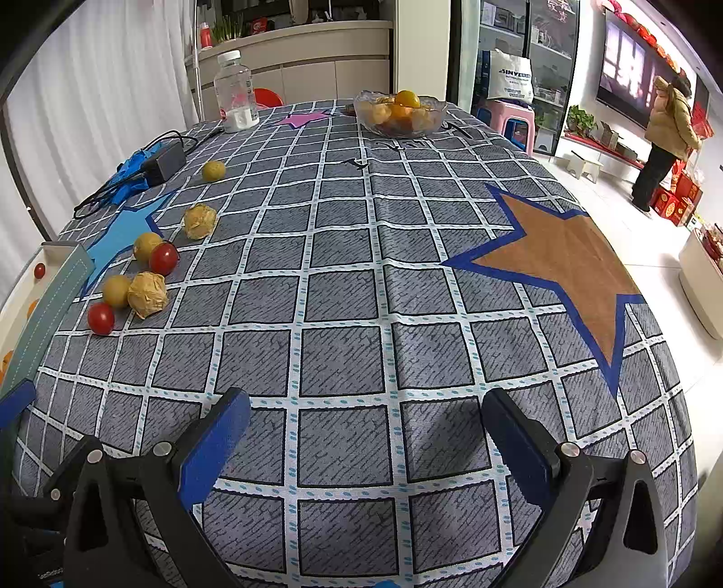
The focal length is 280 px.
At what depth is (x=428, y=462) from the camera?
9.7 centimetres

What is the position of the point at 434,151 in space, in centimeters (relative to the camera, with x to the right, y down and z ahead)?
(7.9, -17.6, 26.9)

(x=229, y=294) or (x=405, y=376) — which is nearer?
(x=405, y=376)

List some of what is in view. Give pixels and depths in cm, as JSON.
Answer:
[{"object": "checked tabletop", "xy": [344, 281], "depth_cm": 15.4}]

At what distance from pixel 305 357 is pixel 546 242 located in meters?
0.183

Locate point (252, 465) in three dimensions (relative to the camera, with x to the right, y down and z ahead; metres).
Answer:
(-0.046, 0.065, 0.096)

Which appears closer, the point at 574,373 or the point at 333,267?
the point at 574,373

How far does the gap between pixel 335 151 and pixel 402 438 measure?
28.7 cm

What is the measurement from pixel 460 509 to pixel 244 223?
0.222m

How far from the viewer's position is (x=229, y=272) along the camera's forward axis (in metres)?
0.163

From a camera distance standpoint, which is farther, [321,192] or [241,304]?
[321,192]

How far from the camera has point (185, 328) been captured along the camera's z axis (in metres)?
0.137

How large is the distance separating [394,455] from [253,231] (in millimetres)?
170

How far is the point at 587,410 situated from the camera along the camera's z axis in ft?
0.330

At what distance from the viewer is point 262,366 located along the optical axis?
12.4 centimetres

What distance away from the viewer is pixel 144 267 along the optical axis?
173mm

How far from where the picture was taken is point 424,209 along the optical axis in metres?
0.198

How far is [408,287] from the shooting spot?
0.150 meters
